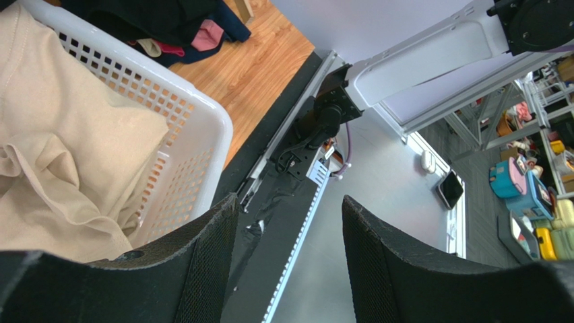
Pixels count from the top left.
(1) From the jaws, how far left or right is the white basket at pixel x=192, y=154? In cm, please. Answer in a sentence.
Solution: Seen from the wrist camera, the white basket at pixel x=192, y=154 is offset from the fingertips by 12.3 cm left.
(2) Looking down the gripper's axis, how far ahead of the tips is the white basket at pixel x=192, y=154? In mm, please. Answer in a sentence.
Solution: In the gripper's forward direction, the gap from the tips to the white basket at pixel x=192, y=154 measures 156 mm.
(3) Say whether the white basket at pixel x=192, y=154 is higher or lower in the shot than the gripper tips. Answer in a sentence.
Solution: In the shot, the white basket at pixel x=192, y=154 appears higher than the gripper tips.
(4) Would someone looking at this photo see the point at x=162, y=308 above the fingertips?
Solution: No.
